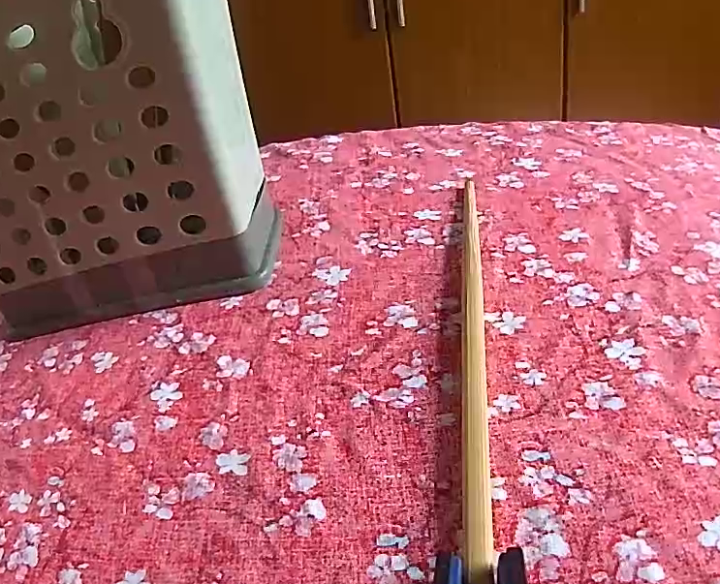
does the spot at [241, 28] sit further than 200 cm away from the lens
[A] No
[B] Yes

A

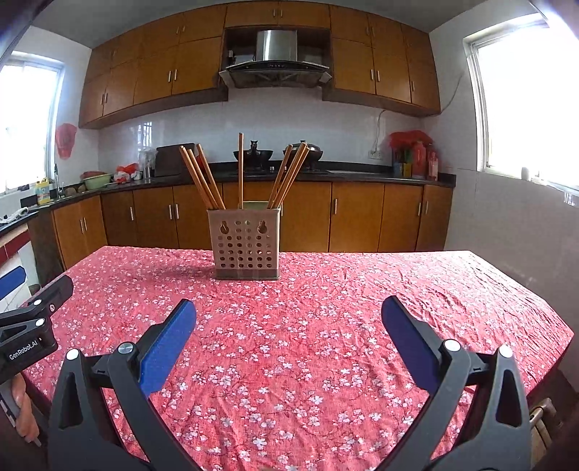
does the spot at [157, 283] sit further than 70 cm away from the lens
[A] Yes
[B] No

B

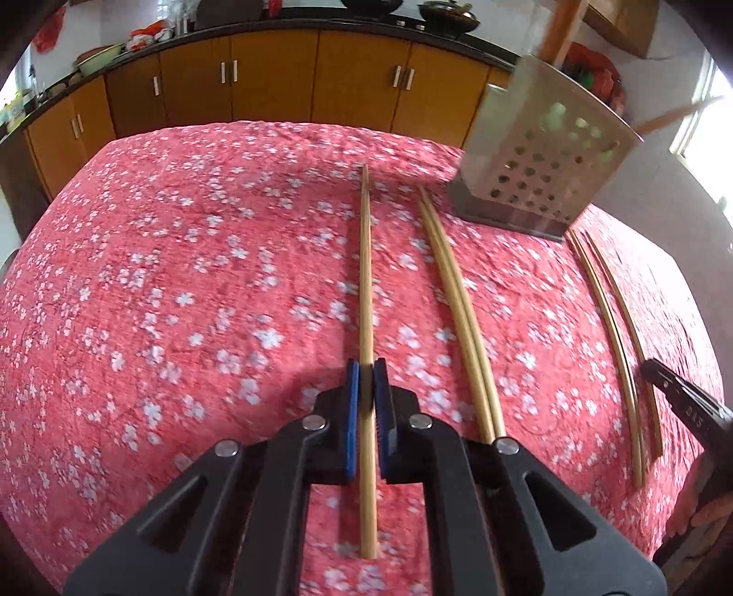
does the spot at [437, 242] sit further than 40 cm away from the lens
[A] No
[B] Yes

A

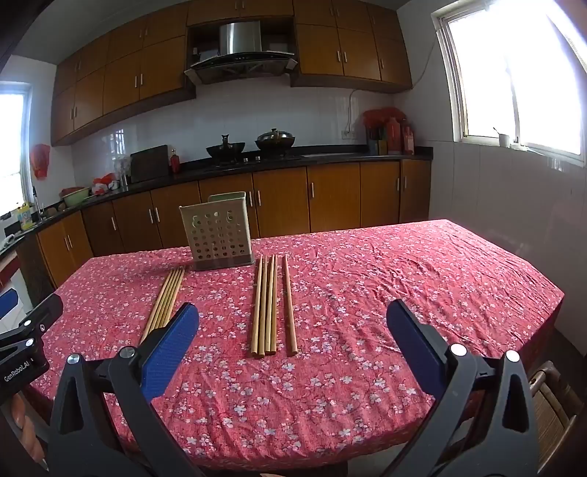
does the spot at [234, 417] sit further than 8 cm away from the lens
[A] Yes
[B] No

A

